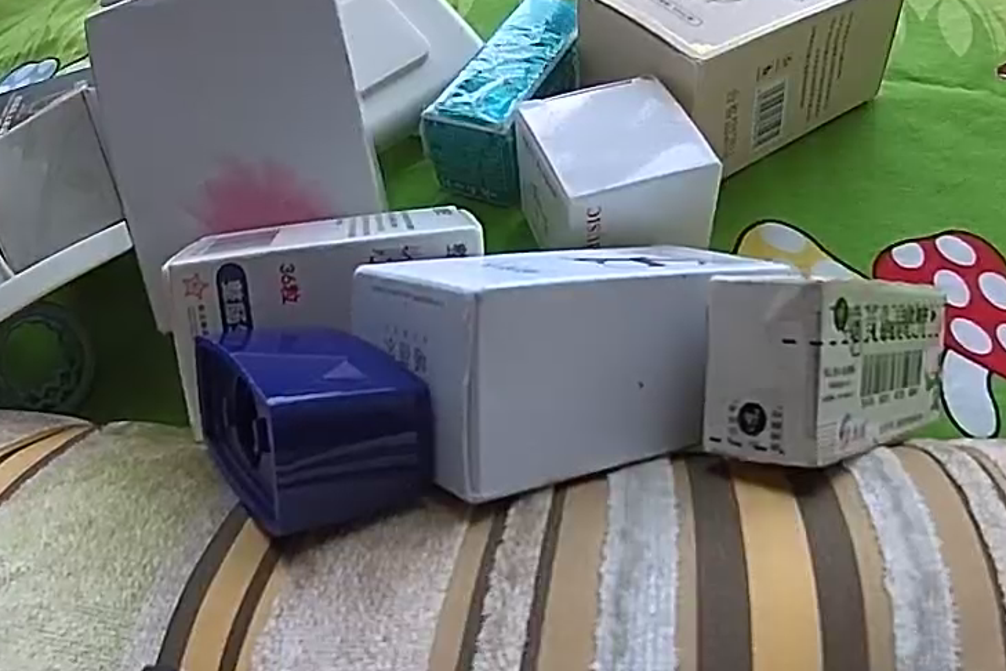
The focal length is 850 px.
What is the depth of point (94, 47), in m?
0.173
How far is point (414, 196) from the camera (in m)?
0.249
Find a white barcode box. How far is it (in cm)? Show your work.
Position in the image: (816, 372)
Endpoints: (818, 465), (827, 280)
Size in the image = sqrt((827 - 818)**2 + (465 - 280)**2) = 185 px
Actual size ~ 3.2 cm
Depth = focal length * actual size / size in the image = 850 * 3.2 / 185 = 14.7 cm
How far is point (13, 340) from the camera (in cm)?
22.3
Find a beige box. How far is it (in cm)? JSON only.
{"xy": [770, 35], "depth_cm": 21.1}
